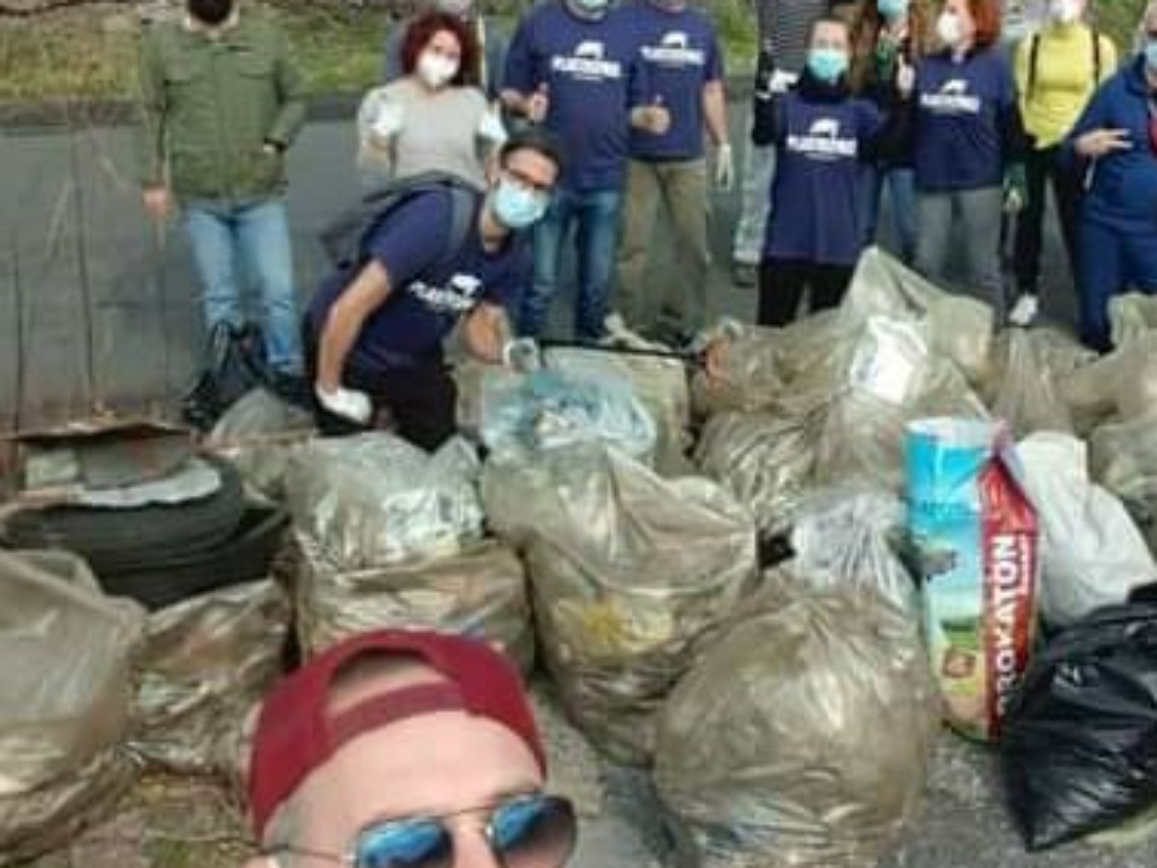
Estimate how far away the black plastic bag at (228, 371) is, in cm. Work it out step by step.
Edge pixels: (248, 324), (204, 431)
Real span ≈ 36.4 cm
Span in the image = √((248 − 204)² + (431 − 324)²) = 116 px
Focal length ≈ 1850 px
Depth = focal length × real span / span in the image = 1850 × 36.4 / 116 = 580.5 cm
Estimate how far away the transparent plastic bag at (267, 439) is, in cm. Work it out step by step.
Edge pixels: (294, 402), (247, 496)
Real span ≈ 28.0 cm
Span in the image = √((294 − 247)² + (496 − 402)²) = 105 px
Depth = focal length × real span / span in the image = 1850 × 28.0 / 105 = 493.3 cm
